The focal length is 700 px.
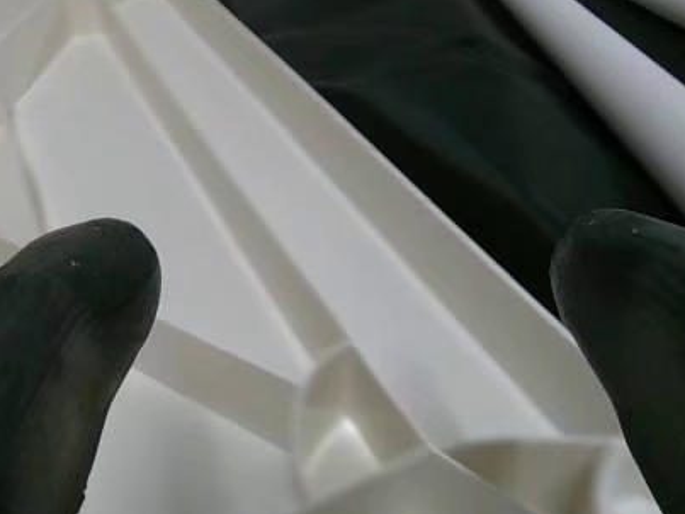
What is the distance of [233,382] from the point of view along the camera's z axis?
0.647 feet

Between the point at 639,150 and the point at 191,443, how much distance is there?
214mm

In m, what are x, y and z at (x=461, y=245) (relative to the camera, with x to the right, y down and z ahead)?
(0.038, -0.004, 0.223)

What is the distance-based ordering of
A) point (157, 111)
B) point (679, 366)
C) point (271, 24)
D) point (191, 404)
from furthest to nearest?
1. point (271, 24)
2. point (157, 111)
3. point (191, 404)
4. point (679, 366)

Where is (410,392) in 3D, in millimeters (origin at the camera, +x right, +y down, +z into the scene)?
(19, 38, 198)

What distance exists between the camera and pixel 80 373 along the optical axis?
72mm

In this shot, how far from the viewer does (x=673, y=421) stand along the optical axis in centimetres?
7.7

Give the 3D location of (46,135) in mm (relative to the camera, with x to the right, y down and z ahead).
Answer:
(-140, -57, 314)

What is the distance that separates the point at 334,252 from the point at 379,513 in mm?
100

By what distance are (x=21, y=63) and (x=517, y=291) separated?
279 millimetres

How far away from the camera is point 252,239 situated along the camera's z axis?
0.25 metres

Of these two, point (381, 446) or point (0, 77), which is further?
point (0, 77)

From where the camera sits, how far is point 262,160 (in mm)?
287

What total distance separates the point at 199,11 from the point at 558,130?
0.21 m

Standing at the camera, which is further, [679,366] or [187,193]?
[187,193]

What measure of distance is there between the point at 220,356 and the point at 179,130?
0.508 ft

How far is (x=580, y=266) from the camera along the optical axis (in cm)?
9.7

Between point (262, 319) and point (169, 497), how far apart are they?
6.6 cm

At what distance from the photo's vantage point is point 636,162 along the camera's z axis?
292 mm

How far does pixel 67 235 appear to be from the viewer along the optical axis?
0.278 feet

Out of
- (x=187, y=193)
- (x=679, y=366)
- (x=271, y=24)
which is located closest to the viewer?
(x=679, y=366)

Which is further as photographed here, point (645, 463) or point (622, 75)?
point (622, 75)

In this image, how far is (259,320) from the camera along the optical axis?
22.5 cm
